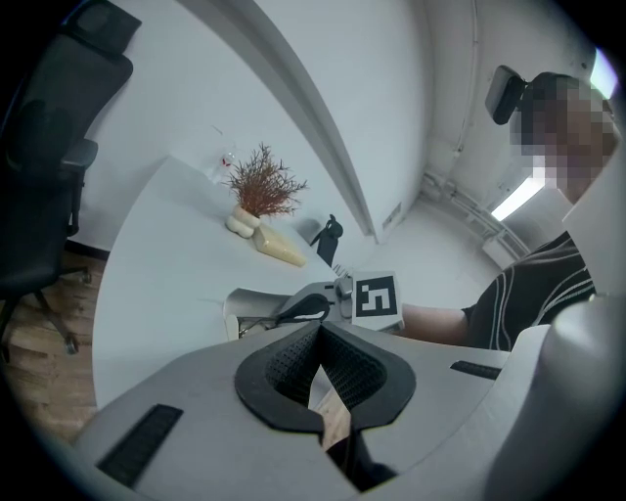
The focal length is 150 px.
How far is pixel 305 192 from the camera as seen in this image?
118.5 centimetres

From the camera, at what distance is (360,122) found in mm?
842

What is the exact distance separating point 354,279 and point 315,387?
0.609 feet

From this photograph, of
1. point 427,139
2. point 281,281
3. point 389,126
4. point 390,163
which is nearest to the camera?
point 281,281

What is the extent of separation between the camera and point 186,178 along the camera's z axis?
0.431 m

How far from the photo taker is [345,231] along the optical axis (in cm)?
208.2

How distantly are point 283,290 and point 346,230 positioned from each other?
182.0cm

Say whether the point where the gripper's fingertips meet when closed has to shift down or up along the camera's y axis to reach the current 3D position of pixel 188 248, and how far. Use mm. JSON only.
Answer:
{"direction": "up", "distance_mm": 56}

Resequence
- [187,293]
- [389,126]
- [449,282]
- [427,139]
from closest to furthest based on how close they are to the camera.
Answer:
[187,293] < [389,126] < [427,139] < [449,282]

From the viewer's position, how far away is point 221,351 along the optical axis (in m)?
0.059

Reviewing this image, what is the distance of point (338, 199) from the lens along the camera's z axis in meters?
1.514

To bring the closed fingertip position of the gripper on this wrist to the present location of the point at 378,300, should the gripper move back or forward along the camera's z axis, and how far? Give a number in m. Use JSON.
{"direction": "forward", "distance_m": 0.058}

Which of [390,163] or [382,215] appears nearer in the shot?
[390,163]

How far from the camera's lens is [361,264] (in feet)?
10.631

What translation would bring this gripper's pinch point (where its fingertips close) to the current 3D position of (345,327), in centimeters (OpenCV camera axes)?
(1.3, 0.3, -1.1)

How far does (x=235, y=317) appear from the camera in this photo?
19.1cm

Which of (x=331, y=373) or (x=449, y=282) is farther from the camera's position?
(x=449, y=282)

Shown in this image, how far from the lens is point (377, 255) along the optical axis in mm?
3134

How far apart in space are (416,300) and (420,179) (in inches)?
93.76

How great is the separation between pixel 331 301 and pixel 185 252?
27.3cm

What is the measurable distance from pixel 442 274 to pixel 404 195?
1.761m

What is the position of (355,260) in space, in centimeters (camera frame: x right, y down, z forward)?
(82.4, 23.9, 305.7)

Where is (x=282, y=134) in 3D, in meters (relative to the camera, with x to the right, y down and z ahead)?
(-0.208, -0.697, 0.751)

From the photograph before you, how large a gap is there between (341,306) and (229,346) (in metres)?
0.165

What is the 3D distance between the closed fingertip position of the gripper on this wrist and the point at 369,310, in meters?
0.083

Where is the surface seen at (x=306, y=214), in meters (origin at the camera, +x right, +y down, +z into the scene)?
(-0.093, -0.327, 1.366)

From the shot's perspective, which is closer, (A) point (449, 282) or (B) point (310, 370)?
(B) point (310, 370)
